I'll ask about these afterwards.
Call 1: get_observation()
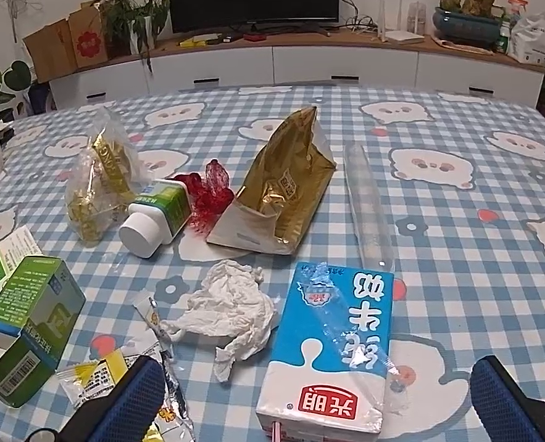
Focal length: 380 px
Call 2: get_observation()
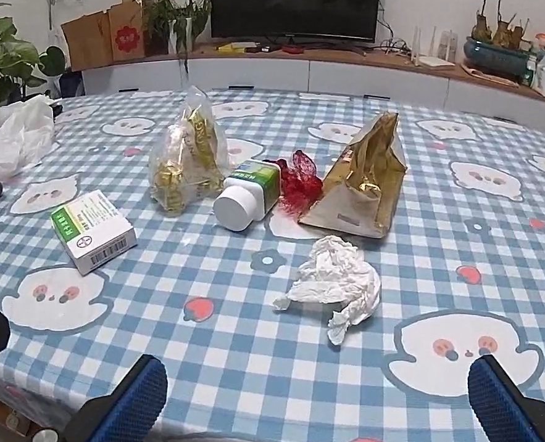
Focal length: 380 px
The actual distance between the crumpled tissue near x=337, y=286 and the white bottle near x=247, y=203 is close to 115 millimetres.
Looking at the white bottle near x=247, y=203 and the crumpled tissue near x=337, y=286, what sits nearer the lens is the crumpled tissue.
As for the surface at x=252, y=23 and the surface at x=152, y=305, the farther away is the surface at x=252, y=23.
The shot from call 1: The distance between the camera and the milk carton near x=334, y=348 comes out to 199 millimetres.
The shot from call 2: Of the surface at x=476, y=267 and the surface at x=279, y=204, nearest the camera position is the surface at x=476, y=267.
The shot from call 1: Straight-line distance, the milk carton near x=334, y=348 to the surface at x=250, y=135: 352 millimetres.
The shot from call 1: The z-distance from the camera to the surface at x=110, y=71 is 1528 millimetres.
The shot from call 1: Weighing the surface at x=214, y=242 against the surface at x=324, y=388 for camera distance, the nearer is the surface at x=324, y=388.
